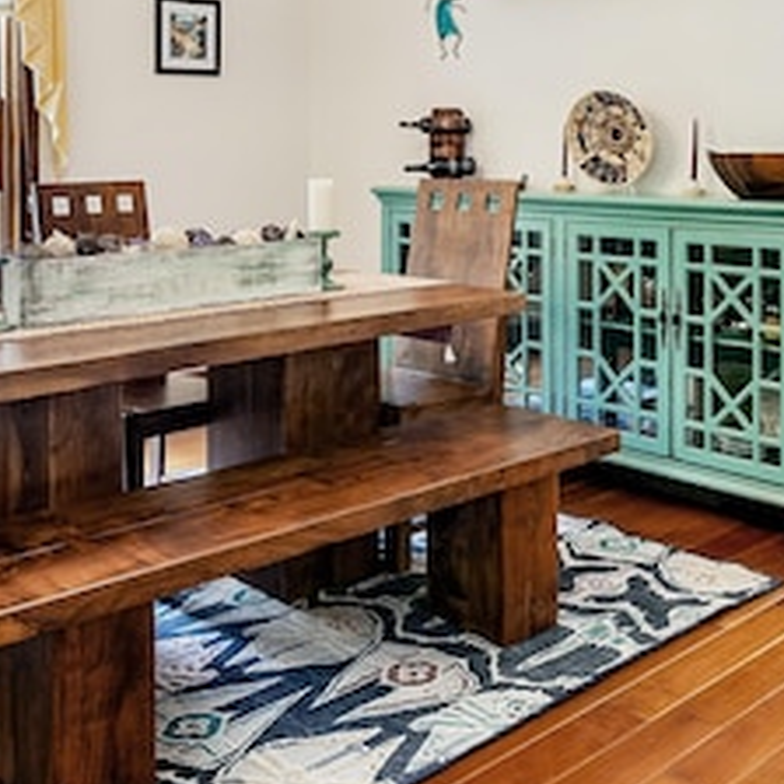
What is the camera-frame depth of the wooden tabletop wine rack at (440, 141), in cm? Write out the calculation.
Edges: (399, 126), (473, 126)
Physical size parallel to the image plane ≈ 30.8 cm
Apparent size = 473 - 399 = 74 px
Focal length ≈ 1170 px
Distance from the camera = focal length · physical size / apparent size = 1170 · 30.8 / 74 = 487.0 cm
